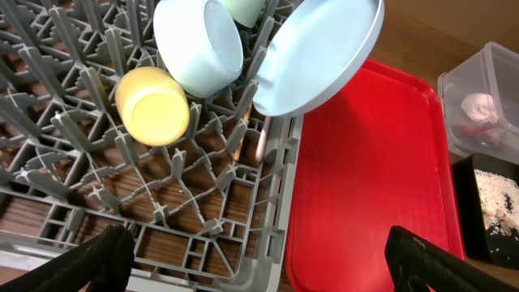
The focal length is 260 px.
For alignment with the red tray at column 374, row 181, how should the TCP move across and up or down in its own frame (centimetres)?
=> right 18.2 cm, down 16.1 cm
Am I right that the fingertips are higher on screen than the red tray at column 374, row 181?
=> no
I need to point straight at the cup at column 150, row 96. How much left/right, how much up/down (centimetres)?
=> left 9.3 cm, up 1.2 cm
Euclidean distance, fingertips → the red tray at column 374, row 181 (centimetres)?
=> around 37.1 cm
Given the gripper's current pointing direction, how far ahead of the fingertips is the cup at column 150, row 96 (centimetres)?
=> around 15.0 cm
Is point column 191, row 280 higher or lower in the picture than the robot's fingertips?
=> lower
